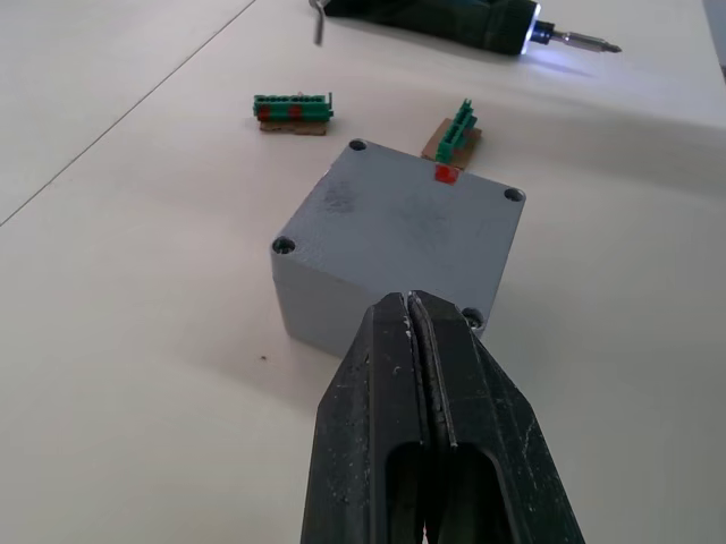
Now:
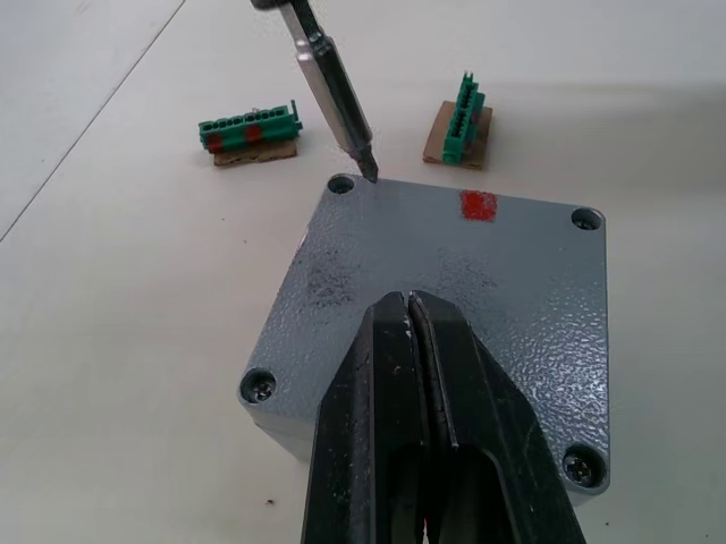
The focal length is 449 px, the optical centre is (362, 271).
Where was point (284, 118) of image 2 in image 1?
[321, 105]
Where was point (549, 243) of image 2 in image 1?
[487, 205]
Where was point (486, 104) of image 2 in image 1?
[476, 126]
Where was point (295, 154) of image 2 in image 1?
[324, 134]
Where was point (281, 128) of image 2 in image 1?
[317, 112]
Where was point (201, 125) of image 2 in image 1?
[256, 97]
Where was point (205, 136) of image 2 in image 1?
[258, 106]
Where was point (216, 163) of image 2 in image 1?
[261, 128]
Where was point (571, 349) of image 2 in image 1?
[483, 263]
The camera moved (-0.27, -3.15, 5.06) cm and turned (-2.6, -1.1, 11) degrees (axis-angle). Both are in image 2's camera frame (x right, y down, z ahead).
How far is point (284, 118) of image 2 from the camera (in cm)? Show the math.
Match in image 1: (321, 105)
Lens distortion: small
With the camera's turn undone = (321, 105) rotated by (2.6, 1.1, -11) degrees = (296, 92)
Parallax in y = 92 - 118 = -26 px
Pixels from centre = 92 - 271 = -179 px
Depth = (focal length · move down - pixels from centre · move ahead) / parallax = (449 · (-3.15) - (-179) · 5.06) / (-26) = (-1414.35 - (-905.74)) / (-26) = -508.61 / (-26) = 19.6 cm
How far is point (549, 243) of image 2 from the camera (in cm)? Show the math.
Match in image 1: (487, 205)
Lens distortion: small
With the camera's turn undone = (487, 205) rotated by (2.6, 1.1, -11) degrees = (480, 160)
Parallax in y = 160 - 243 = -83 px
Pixels from centre = 160 - 271 = -111 px
Depth = (focal length · move down - pixels from centre · move ahead) / parallax = (449 · (-3.15) - (-111) · 5.06) / (-83) = (-1414.35 - (-561.66)) / (-83) = -852.69 / (-83) = 10.3 cm
